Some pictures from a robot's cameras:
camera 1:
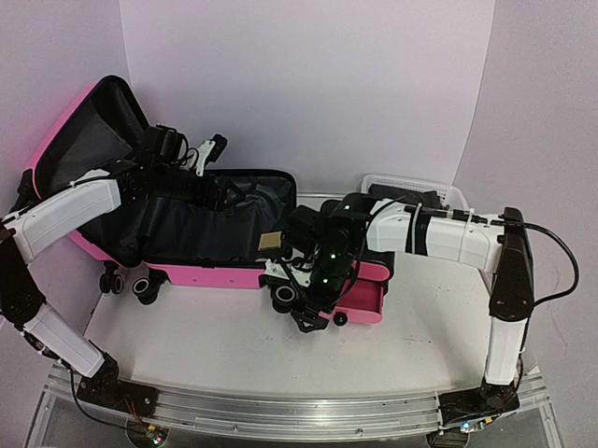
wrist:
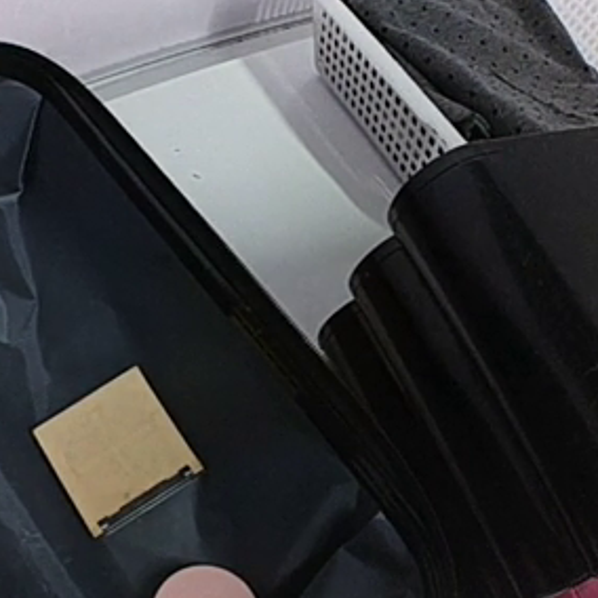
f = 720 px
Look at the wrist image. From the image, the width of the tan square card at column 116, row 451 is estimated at 6.7 centimeters.
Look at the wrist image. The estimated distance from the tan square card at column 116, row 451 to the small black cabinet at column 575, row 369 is 22.7 centimeters.
